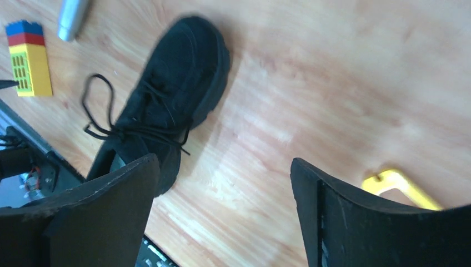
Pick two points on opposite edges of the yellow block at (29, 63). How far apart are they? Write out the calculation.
Actual span ≈ 9.6 cm
Opposite edges: (26, 44), (34, 95)
Span in the image = √((34 - 26)² + (95 - 44)²) = 52 px
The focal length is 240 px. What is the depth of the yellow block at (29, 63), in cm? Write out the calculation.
Depth = focal length × actual span / span in the image = 240 × 9.6 / 52 = 44.3 cm
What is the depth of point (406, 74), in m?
0.23
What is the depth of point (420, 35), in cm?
21.8
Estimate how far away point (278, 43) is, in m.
0.27
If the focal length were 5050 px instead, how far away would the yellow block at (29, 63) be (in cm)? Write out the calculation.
Depth = focal length × actual span / span in the image = 5050 × 9.6 / 52 = 932.3 cm
